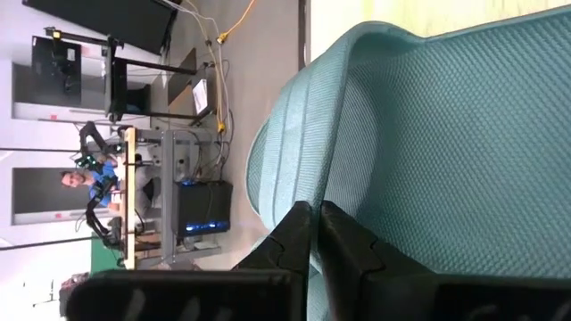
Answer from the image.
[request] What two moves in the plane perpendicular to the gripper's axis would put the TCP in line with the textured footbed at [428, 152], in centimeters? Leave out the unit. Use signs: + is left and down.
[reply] (-4.9, -1.9)
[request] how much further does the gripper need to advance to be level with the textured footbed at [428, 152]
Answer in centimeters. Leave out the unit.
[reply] 1.9
